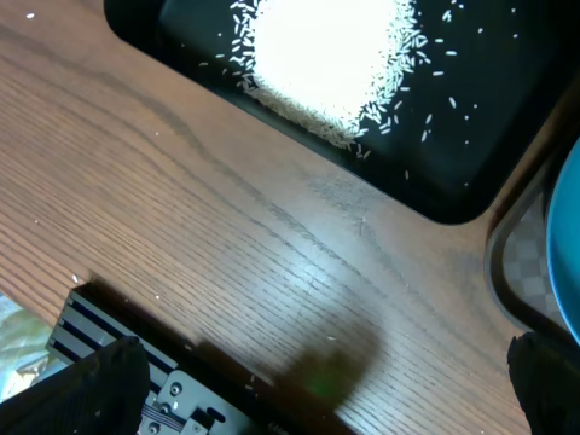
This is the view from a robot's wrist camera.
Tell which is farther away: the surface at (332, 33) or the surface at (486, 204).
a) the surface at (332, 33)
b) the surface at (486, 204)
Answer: a
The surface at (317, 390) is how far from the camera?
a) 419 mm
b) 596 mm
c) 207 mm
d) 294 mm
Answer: d
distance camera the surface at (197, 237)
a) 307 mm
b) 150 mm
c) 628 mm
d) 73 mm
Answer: a
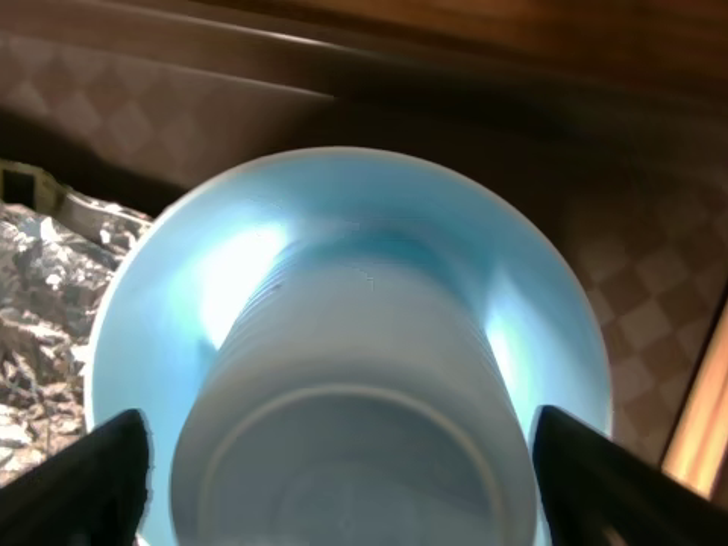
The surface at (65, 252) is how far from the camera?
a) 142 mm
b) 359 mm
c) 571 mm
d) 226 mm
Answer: a
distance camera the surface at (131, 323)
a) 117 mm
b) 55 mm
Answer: a
